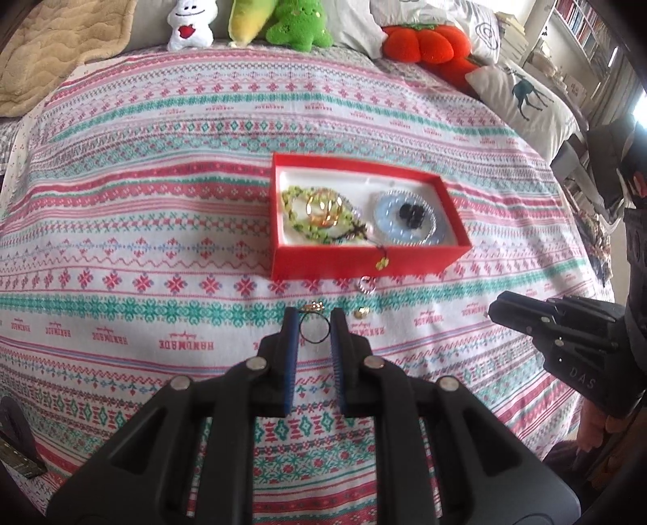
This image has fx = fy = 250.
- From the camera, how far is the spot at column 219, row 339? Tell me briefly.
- The spot at column 219, row 339 has a depth from the camera of 16.5cm.
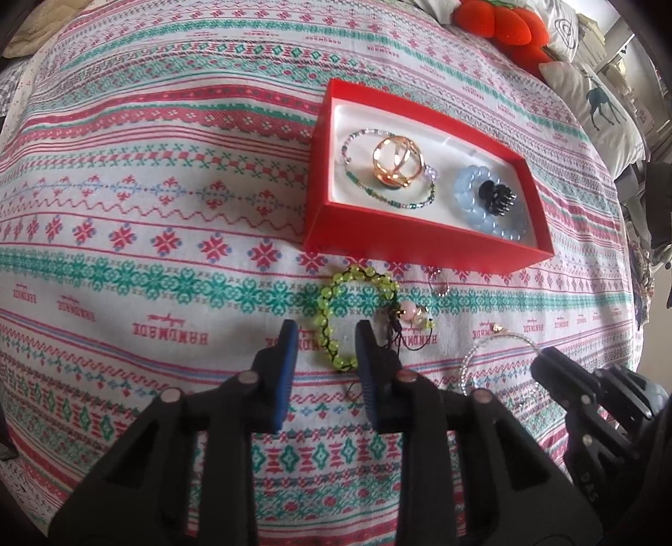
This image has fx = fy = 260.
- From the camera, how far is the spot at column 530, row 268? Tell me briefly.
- The spot at column 530, row 268 has a depth from the camera of 19.7cm.
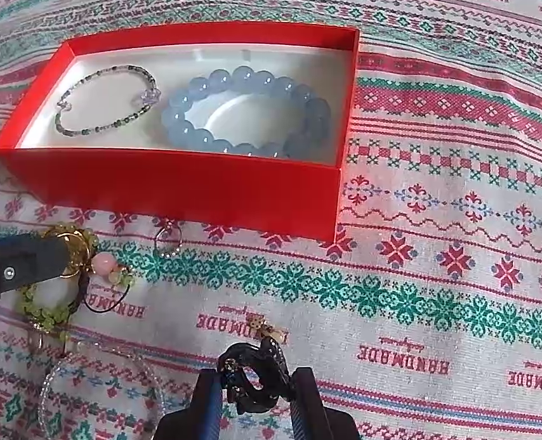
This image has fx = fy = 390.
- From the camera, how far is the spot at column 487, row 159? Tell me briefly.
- The spot at column 487, row 159 has a depth from the camera of 19.0cm.
